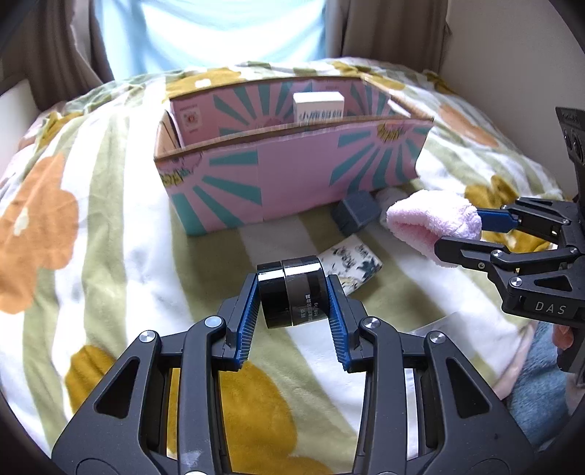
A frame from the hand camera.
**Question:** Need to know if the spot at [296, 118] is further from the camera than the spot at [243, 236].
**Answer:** Yes

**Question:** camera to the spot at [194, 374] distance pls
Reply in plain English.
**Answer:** The depth of the spot at [194, 374] is 51 millimetres.

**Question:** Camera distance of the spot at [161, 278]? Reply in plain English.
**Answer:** Measured from the camera, the spot at [161, 278] is 189 millimetres away.

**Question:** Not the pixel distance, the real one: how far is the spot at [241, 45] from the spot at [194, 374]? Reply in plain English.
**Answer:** The actual distance between the spot at [241, 45] and the spot at [194, 374] is close to 1175 millimetres.

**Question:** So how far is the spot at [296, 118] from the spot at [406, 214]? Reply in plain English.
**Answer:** Measured point to point, the spot at [296, 118] and the spot at [406, 214] are 194 millimetres apart.

